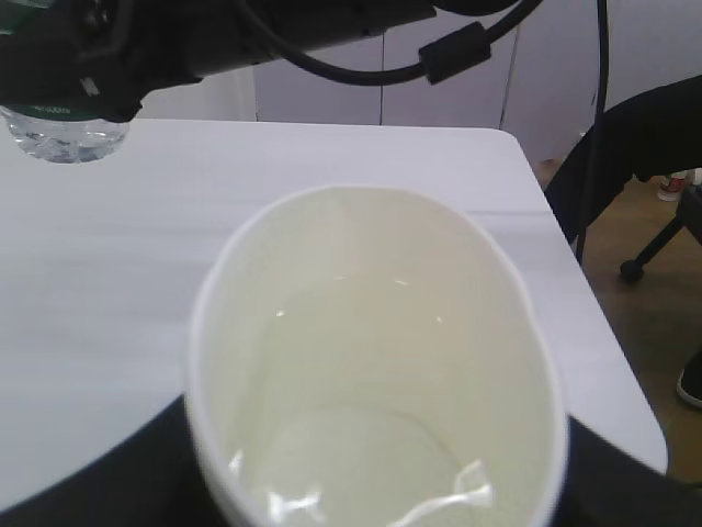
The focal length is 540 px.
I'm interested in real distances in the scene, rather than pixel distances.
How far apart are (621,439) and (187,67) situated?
25.3 centimetres

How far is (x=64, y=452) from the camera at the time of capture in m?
0.244

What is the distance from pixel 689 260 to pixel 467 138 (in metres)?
1.149

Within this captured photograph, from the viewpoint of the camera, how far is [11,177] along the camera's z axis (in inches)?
18.08

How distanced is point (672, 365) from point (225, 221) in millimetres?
1054

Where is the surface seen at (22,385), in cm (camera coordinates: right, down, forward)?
(-16.6, 7.1, 27.5)

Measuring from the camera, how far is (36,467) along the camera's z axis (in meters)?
0.238

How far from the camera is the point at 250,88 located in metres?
1.562

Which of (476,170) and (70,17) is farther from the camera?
(476,170)

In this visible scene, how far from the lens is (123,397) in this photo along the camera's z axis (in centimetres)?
26.9

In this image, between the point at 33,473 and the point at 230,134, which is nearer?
the point at 33,473

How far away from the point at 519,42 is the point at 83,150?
1552mm

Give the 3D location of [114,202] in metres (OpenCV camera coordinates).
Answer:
(-0.186, -0.034, 0.426)

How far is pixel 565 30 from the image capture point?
5.089 ft

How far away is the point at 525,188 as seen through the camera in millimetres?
448

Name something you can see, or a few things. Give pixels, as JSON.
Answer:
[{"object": "paper cup", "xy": [378, 331]}]

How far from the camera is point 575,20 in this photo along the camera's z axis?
153.6 cm

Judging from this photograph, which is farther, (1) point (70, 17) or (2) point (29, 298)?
(2) point (29, 298)
